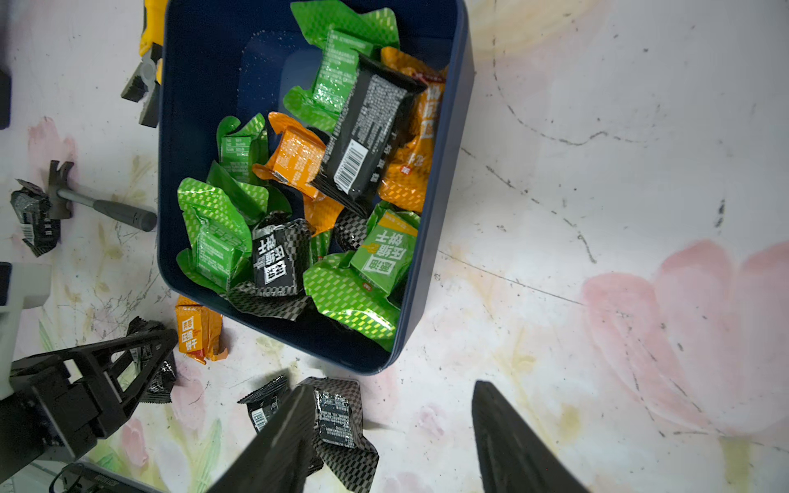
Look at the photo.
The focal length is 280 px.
Input: What is the projected distance from the fingertips to the shallow navy-blue storage box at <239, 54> along the approach direction?
Output: 19.4 cm.
Input: need to line up on the shallow navy-blue storage box, how much each way
Output: Left: 12.1 cm and up: 11.5 cm.
Input: alignment move for the black checker-printed foil packet at <351, 463>?
Output: Left: 2.9 cm and down: 13.8 cm.
Input: Would moving the gripper 2.5 cm in its pointing direction leave it still before the black checker-printed foil packet at <351, 463>?
Output: Yes.
